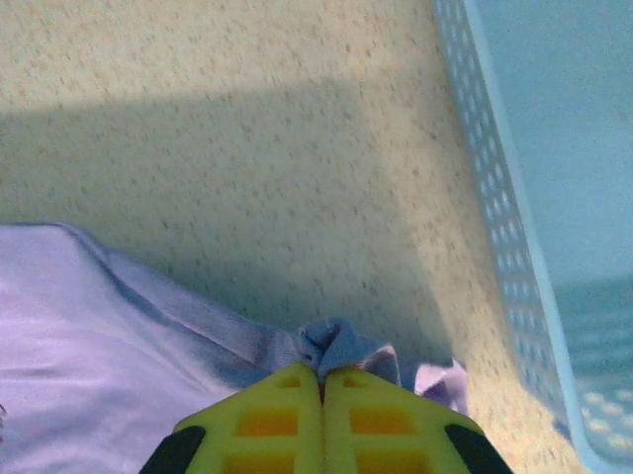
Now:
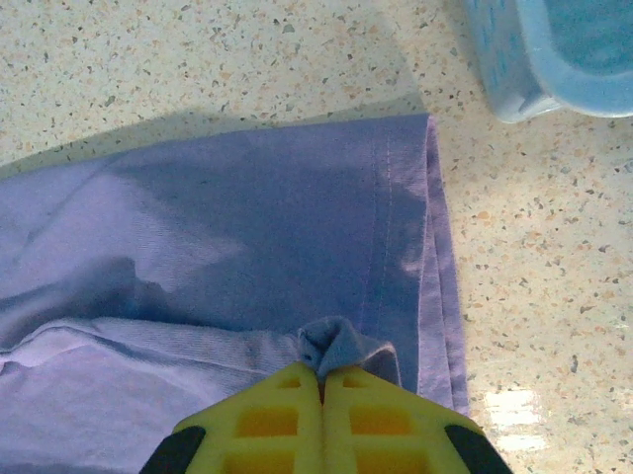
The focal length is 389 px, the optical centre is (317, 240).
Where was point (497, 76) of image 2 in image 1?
[530, 377]
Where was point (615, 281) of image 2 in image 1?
out of view
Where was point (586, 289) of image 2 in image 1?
out of view
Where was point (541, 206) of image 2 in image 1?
[553, 456]
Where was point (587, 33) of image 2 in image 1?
[583, 339]
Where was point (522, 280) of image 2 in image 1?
out of view
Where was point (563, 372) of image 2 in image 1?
out of view
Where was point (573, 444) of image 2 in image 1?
out of view
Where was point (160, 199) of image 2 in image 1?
hidden
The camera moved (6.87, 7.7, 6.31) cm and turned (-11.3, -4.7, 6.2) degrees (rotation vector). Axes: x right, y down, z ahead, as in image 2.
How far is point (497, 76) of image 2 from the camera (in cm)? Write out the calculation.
Match in image 1: (530, 377)
Lens distortion: small
With the camera's turn undone = (530, 377) rotated by (11.3, 4.7, -6.2) degrees = (573, 275)
Shift in y = 275 - 76 = 199 px
Pixels from centre = 275 - 240 = 35 px
Depth = (focal length × move down - pixels from centre × move ahead) / shift = (389 × 7.7 - 35 × 6.31) / 199 = (2995.3 - 220.85) / 199 = 2774.45 / 199 = 13.9 cm
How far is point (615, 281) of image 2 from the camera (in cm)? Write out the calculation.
Match in image 1: out of view, so can't triangulate
Estimated depth ≈ 15.6 cm
